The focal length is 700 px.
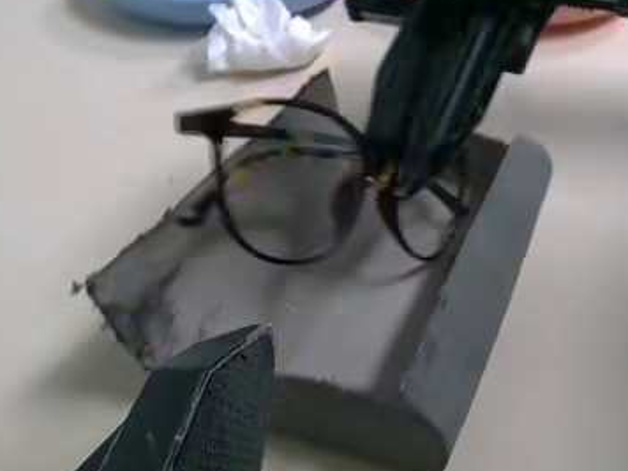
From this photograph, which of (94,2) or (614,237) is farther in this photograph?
(94,2)

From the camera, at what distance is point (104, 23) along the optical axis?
0.492 metres

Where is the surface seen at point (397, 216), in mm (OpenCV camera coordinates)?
(29, -7, 245)

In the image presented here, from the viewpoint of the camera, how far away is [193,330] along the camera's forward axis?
0.225 meters

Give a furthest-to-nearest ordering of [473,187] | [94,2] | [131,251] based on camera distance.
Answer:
[94,2], [473,187], [131,251]

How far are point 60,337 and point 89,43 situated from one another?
0.278 metres

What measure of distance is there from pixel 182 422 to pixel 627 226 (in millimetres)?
257

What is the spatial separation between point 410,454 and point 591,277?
11.5cm

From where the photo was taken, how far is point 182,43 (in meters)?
0.460

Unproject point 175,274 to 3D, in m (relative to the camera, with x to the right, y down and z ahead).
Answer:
(-0.044, 0.013, 0.229)

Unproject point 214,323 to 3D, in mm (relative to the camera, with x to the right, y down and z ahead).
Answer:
(-32, 29, 229)

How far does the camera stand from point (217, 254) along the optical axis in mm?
242

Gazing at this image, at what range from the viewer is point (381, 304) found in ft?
0.771

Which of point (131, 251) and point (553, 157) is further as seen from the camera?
point (553, 157)

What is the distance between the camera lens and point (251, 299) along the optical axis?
23.9 cm

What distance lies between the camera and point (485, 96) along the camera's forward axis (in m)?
0.232

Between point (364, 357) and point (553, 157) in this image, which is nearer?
point (364, 357)

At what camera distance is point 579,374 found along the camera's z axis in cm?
21.7

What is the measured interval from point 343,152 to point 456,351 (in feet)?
0.276

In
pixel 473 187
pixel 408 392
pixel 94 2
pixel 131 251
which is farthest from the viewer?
pixel 94 2

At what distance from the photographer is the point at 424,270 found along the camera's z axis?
9.73 inches

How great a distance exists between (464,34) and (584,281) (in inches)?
4.02

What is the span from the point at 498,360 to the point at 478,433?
32mm
